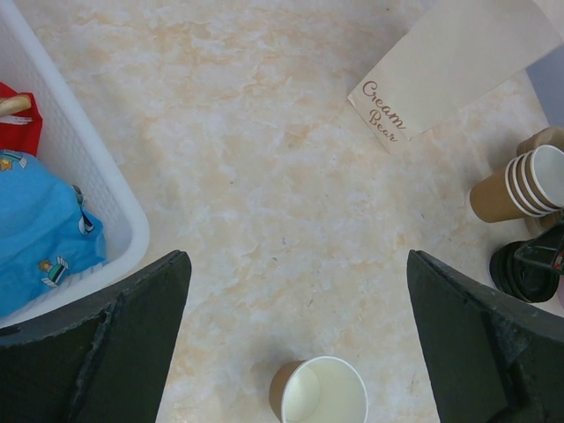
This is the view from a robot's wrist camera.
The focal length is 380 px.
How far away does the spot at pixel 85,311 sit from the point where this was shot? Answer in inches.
Looks like 3.5 inches.
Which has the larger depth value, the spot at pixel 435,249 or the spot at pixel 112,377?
My answer is the spot at pixel 435,249.
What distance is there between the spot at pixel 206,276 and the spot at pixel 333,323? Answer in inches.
About 6.6 inches, straight-line.
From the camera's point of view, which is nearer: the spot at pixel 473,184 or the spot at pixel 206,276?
The spot at pixel 206,276.
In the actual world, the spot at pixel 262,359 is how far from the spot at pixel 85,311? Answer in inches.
I get 14.7 inches.
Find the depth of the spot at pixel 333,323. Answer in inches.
Estimated at 18.5 inches.
